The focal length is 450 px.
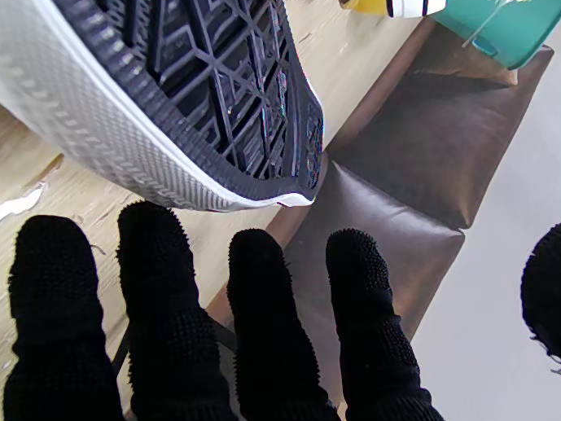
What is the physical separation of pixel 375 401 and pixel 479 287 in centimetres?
48.1

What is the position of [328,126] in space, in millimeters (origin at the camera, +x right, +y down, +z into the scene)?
(59, -101, 546)

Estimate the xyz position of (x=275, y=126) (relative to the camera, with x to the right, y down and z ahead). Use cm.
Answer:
(-0.2, -2.8, 15.2)

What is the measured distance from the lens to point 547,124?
627mm

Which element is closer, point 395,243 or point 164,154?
point 164,154

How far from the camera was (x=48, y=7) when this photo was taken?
0.224 ft

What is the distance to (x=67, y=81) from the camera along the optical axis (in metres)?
0.08

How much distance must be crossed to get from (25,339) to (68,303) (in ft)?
0.04

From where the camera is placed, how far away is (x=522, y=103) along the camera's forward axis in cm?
63.9

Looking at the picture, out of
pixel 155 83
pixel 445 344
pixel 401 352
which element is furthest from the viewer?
pixel 445 344

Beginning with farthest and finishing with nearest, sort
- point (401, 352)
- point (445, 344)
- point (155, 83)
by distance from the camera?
point (445, 344), point (401, 352), point (155, 83)

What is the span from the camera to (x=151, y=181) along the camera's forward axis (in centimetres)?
10.4

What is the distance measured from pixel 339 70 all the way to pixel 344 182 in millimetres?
172

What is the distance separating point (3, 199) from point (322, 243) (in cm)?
42.4

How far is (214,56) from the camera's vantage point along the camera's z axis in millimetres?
108

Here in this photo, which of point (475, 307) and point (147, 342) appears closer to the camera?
point (147, 342)

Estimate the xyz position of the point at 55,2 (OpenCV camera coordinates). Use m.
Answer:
(-0.034, -0.031, 0.069)

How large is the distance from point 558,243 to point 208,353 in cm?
6.9

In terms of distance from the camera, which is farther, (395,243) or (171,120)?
(395,243)

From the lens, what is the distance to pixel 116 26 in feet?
0.26

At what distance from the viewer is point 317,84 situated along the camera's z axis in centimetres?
40.8

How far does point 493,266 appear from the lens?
0.54 m

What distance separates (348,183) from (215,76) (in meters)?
0.48
